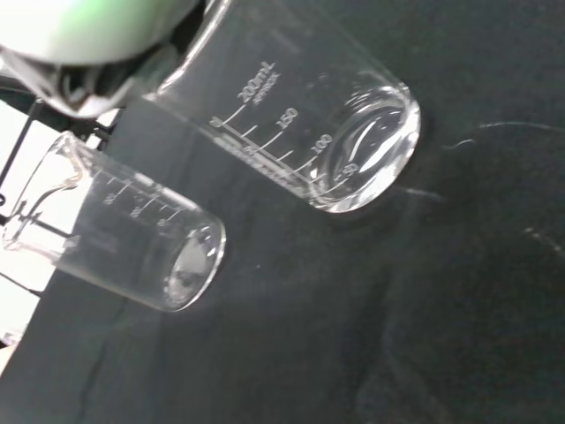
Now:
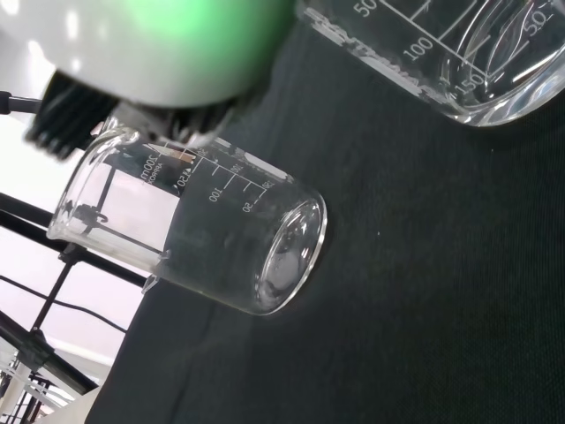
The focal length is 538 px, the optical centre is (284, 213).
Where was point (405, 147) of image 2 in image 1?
[284, 200]
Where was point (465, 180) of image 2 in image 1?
[315, 242]
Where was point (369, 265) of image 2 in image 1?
[250, 288]
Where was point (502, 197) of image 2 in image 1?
[332, 262]
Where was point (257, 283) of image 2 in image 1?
[165, 285]
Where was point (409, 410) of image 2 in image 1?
[262, 395]
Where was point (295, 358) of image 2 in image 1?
[192, 349]
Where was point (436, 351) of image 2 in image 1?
[282, 359]
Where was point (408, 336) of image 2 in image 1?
[267, 346]
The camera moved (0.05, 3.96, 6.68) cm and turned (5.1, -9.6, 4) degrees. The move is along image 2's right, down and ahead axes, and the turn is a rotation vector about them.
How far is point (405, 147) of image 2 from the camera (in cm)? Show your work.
In image 1: (284, 200)
Lens distortion: small
Corrected for the turn = (284, 200) rotated by (-5.1, 9.6, -4) degrees = (376, 245)
Parallax in y = 245 - 147 = 98 px
Pixels from centre = 245 - 213 = 32 px
Depth = (focal length × move down - pixels from centre × move ahead) / parallax = (538 × 3.96 - 32 × 6.68) / 98 = (2130.48 - 213.76) / 98 = 1916.72 / 98 = 19.6 cm
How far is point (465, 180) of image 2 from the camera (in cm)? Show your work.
In image 1: (315, 242)
Lens distortion: small
Corrected for the turn = (315, 242) rotated by (-5.1, 9.6, -4) degrees = (412, 286)
Parallax in y = 286 - 180 = 106 px
Pixels from centre = 286 - 213 = 73 px
Depth = (focal length × move down - pixels from centre × move ahead) / parallax = (538 × 3.96 - 73 × 6.68) / 106 = (2130.48 - 487.64) / 106 = 1642.84 / 106 = 15.5 cm
